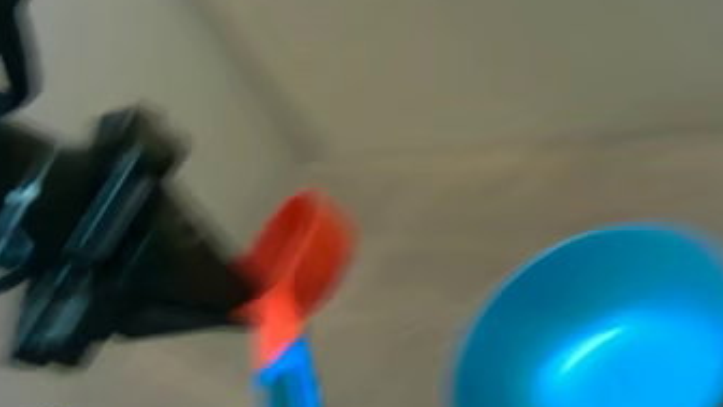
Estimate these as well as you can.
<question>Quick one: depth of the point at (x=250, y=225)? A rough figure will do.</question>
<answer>111 centimetres</answer>
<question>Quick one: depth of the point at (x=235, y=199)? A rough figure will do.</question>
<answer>110 centimetres</answer>
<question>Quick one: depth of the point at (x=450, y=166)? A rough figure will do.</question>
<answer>84 centimetres</answer>
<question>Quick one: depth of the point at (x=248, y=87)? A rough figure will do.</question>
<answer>108 centimetres</answer>
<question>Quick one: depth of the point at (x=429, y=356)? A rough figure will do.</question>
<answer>60 centimetres</answer>
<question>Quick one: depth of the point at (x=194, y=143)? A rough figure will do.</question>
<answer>105 centimetres</answer>
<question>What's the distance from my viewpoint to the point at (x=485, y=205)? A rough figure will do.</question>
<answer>73 centimetres</answer>
